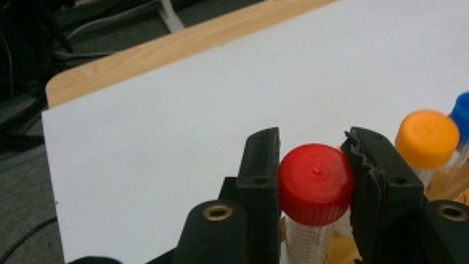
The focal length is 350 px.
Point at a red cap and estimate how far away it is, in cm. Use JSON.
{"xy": [315, 173], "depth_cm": 8.8}
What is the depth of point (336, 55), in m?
0.371
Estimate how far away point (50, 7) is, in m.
1.789
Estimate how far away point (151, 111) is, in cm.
33.4
